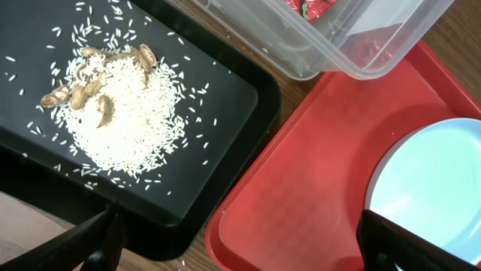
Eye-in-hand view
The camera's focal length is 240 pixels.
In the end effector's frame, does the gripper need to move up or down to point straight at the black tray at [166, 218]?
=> down
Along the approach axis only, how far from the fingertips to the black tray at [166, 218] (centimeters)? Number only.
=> 11.2
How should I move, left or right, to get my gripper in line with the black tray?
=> left
